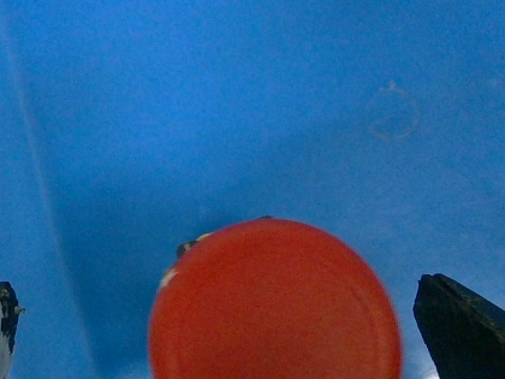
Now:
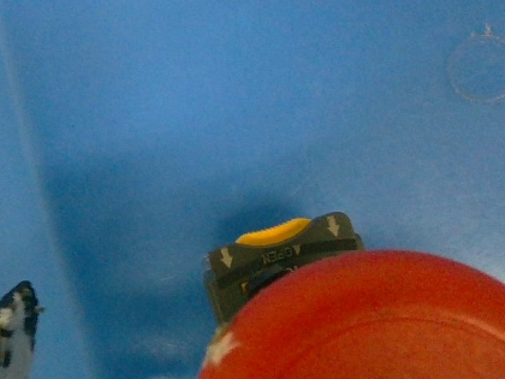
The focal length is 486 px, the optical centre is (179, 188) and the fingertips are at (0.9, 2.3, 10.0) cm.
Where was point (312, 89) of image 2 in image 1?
[262, 131]
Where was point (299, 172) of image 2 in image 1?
[254, 195]
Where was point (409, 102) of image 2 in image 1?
[337, 140]
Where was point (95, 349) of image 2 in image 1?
[95, 345]
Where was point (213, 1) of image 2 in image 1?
[186, 69]
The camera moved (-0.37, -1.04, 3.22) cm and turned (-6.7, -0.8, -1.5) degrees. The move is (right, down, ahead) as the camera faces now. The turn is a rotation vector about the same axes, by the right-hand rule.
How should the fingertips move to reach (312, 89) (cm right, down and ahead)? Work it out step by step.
Match in image 1: (262, 131)
Lens distortion: small
Without the rotation = (262, 131) rotated by (6.7, 0.8, 1.5) degrees = (273, 74)
Disparity in x = 273 - 312 = -39 px
Pixels from centre = 273 - 179 = 94 px
Depth = (focal length · move right - pixels from centre · move ahead) / disparity = (486 · (-0.37) - 94 · 3.22) / (-39) = (-179.82 - 302.68) / (-39) = -482.5 / (-39) = 12.4 cm
Right of the camera = (x - centre x) · depth / focal length = (312 - 179) · 12.4 / 486 = 3.4 cm
Down from the camera = (y - centre y) · depth / focal length = (89 - 188) · 12.4 / 486 = -2.5 cm
Offset = (right, down, depth) - fingertips = (3.4, -2.5, 12.4) - (0.9, 2.3, 10.0) = (2.5, -4.8, 2.4) cm
Would the fingertips close on that exact spot? no
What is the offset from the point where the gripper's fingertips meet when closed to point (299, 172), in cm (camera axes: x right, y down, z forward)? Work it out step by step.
Match in image 1: (254, 195)
Lens distortion: small
Without the rotation = (254, 195) rotated by (6.7, 0.8, 1.5) degrees = (262, 140)
Disparity in x = 262 - 299 = -37 px
Pixels from centre = 262 - 179 = 83 px
Depth = (focal length · move right - pixels from centre · move ahead) / disparity = (486 · (-0.37) - 83 · 3.22) / (-37) = (-179.82 - 267.26) / (-37) = -447.08 / (-37) = 12.1 cm
Right of the camera = (x - centre x) · depth / focal length = (299 - 179) · 12.1 / 486 = 3.0 cm
Down from the camera = (y - centre y) · depth / focal length = (172 - 188) · 12.1 / 486 = -0.4 cm
Offset = (right, down, depth) - fingertips = (3.0, -0.4, 12.1) - (0.9, 2.3, 10.0) = (2.1, -2.7, 2.1) cm
Would the fingertips close on that exact spot? no
